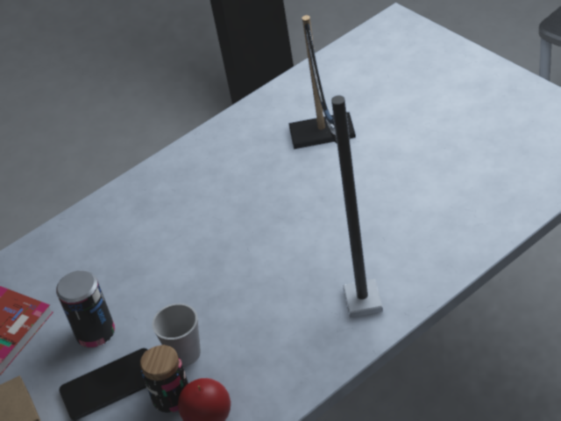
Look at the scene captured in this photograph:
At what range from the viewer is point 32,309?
176.7cm

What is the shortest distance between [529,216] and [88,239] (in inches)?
30.38

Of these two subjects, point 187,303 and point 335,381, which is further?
point 187,303

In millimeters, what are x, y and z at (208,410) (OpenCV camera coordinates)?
(-104, 288, 1526)

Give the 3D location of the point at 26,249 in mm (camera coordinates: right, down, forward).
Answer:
(-454, 70, 1899)

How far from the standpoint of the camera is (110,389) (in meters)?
1.641

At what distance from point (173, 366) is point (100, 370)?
181mm

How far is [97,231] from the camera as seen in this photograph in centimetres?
190.8

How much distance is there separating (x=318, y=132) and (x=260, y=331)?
46.3 cm

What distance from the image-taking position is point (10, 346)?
1.717 meters

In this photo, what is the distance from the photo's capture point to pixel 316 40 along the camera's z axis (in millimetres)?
3507

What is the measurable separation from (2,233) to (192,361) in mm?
1548

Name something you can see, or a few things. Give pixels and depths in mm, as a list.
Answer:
- can [85, 308]: 1646 mm
- jar [163, 377]: 1542 mm

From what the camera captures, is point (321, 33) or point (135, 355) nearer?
point (135, 355)

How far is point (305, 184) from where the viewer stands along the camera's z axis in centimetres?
192.1

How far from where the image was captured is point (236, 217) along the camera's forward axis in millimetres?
1884

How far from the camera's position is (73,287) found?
1649mm

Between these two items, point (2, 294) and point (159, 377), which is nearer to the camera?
point (159, 377)
